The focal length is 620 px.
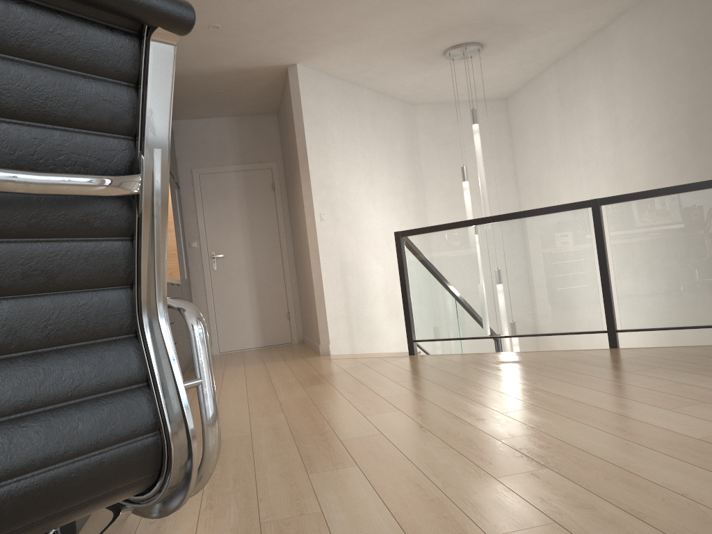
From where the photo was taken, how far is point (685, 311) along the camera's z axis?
386cm

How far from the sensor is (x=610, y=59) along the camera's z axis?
5683 millimetres

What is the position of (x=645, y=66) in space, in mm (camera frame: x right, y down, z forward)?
(2458, -1702, 5233)

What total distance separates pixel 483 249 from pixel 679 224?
131 centimetres

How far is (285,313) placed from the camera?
7160 millimetres

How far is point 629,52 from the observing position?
541cm

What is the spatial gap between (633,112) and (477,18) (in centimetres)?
164

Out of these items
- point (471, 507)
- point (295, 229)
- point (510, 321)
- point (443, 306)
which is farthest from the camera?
point (295, 229)

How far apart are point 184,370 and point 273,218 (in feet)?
7.32

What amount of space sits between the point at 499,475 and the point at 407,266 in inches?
124

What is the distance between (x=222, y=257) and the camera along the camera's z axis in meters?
7.05

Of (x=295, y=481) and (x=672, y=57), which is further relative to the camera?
(x=672, y=57)

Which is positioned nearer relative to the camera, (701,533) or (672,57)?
(701,533)

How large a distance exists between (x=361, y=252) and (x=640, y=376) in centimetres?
348

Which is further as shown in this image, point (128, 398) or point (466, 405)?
point (466, 405)

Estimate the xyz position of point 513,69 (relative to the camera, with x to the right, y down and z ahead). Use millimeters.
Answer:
(1692, -2125, 6625)

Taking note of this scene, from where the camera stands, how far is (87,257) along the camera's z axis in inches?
26.7

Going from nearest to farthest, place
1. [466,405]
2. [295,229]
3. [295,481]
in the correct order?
[295,481]
[466,405]
[295,229]

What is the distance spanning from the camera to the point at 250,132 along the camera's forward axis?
7.17 m

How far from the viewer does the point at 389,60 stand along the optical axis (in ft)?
19.4

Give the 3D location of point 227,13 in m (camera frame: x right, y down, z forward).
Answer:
(-0.94, -1.85, 4.51)

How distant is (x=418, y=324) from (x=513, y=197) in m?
3.47

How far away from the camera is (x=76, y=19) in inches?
24.3
